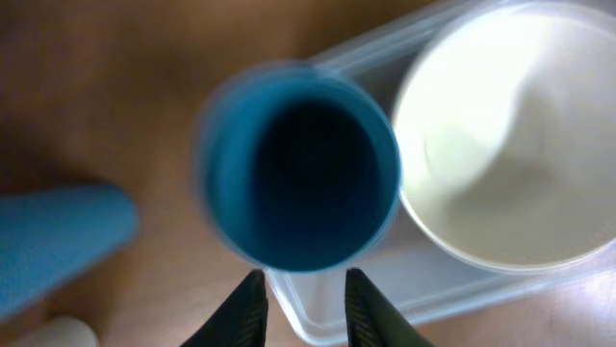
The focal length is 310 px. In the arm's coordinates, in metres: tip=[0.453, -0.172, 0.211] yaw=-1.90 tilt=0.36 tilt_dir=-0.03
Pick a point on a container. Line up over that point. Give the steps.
Container: pixel (433, 285)
Going straight down, the gripper lands at: (331, 185)
Error right in the picture ~ 0.104 m
Error up in the picture ~ -0.100 m
Picture right, in the arm's axes = (cos(yaw), sin(yaw)) = (cos(-1.90), sin(-1.90)) = (-0.323, -0.946)
Picture up, in the arm's axes = (-sin(yaw), cos(yaw)) = (0.946, -0.323)
Move = error right * picture right + error up * picture up = 0.104 * (-0.323, -0.946) + (-0.100) * (0.946, -0.323) = (-0.128, -0.066) m
Goal = tip + move = (0.453, -0.172) + (-0.128, -0.066) = (0.325, -0.238) m
Length of the move = sqrt((-0.128)**2 + (-0.066)**2) = 0.144 m
Lined up already (within 0.02 m)? 0.144 >= 0.02, so no
